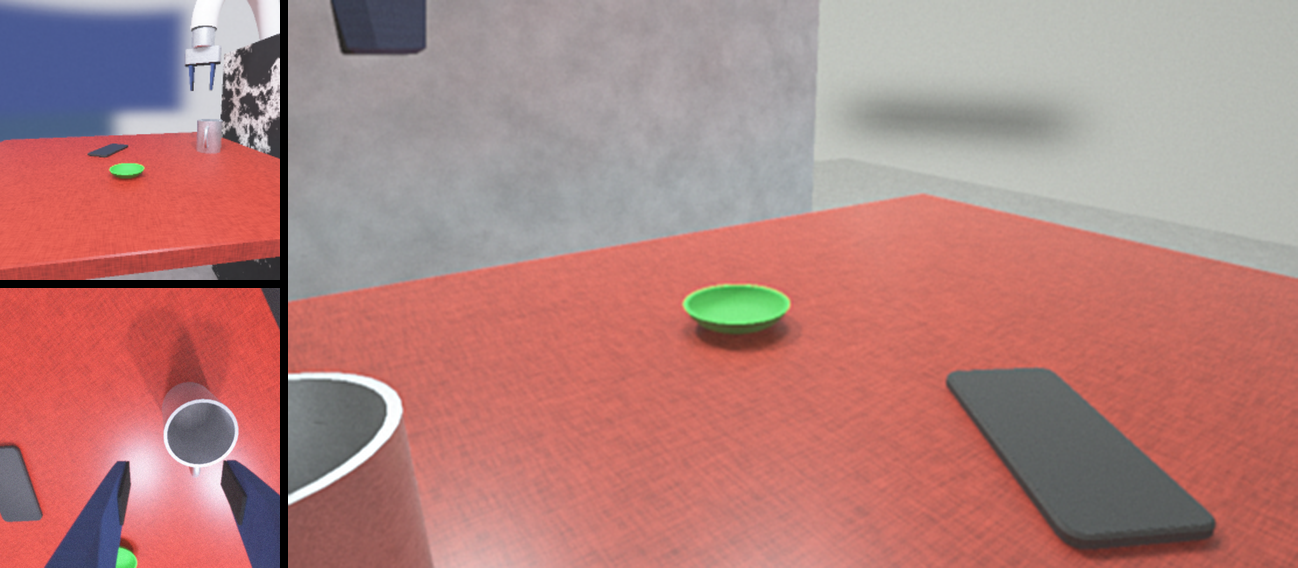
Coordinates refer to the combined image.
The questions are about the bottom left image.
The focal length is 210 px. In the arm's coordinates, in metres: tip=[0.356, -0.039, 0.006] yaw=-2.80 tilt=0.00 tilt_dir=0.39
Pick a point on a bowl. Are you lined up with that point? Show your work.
Bowl: at (125, 559)
Going straight down, the gripper lands at: (168, 419)
Gap right in the image ~ -0.081 m
Gap up in the image ~ -0.332 m
Image right, in the arm's axes = (cos(yaw), sin(yaw)) = (cos(-2.80), sin(-2.80)) = (-0.942, -0.335)
Image up, in the arm's axes = (-sin(yaw), cos(yaw)) = (0.335, -0.942)
Move = gap right * image right + gap up * image up = -0.081 * (-0.942, -0.335) + (-0.332) * (0.335, -0.942) = (-0.035, 0.340) m
Goal = tip + move = (0.356, -0.039) + (-0.035, 0.340) = (0.321, 0.301) m
Distance to move = sqrt((-0.035)**2 + 0.340**2) = 0.342 m
Lined up (within 0.02 m)? 0.342 >= 0.02, so no
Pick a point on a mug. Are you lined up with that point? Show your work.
Mug: at (197, 426)
Going straight down, the gripper lands at: (168, 419)
Gap right in the image ~ 0.047 m
Gap up in the image ~ -0.046 m
Image right, in the arm's axes = (cos(yaw), sin(yaw)) = (cos(-2.80), sin(-2.80)) = (-0.942, -0.335)
Image up, in the arm's axes = (-sin(yaw), cos(yaw)) = (0.335, -0.942)
Move = gap right * image right + gap up * image up = 0.047 * (-0.942, -0.335) + (-0.046) * (0.335, -0.942) = (-0.060, 0.028) m
Goal = tip + move = (0.356, -0.039) + (-0.060, 0.028) = (0.296, -0.011) m
Distance to move = sqrt((-0.060)**2 + 0.028**2) = 0.066 m
Lined up (within 0.02 m)? 0.066 >= 0.02, so no
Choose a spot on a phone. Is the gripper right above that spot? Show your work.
Phone: at (8, 483)
Going straight down, the gripper lands at: (168, 419)
Gap right in the image ~ -0.264 m
Gap up in the image ~ -0.142 m
Image right, in the arm's axes = (cos(yaw), sin(yaw)) = (cos(-2.80), sin(-2.80)) = (-0.942, -0.335)
Image up, in the arm's axes = (-sin(yaw), cos(yaw)) = (0.335, -0.942)
Move = gap right * image right + gap up * image up = -0.264 * (-0.942, -0.335) + (-0.142) * (0.335, -0.942) = (0.201, 0.222) m
Goal = tip + move = (0.356, -0.039) + (0.201, 0.222) = (0.557, 0.183) m
Distance to move = sqrt(0.201**2 + 0.222**2) = 0.299 m
Lined up (within 0.02 m)? 0.299 >= 0.02, so no
